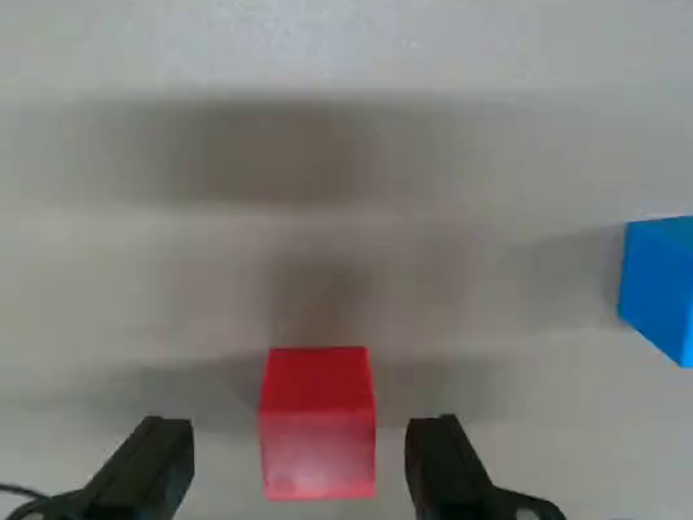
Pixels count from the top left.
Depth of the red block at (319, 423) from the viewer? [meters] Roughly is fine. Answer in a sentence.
The range from the camera to the red block at (319, 423) is 0.14 m.

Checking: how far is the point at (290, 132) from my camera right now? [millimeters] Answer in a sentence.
Looking through the camera, the point at (290, 132) is about 149 mm away.

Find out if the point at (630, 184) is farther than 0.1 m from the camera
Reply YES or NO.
YES

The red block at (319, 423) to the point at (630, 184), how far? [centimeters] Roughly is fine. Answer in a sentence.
The straight-line distance between the red block at (319, 423) and the point at (630, 184) is 12 cm.

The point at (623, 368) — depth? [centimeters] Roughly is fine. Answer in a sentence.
The camera is separated from the point at (623, 368) by 19 cm.

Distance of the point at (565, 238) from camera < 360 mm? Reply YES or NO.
YES

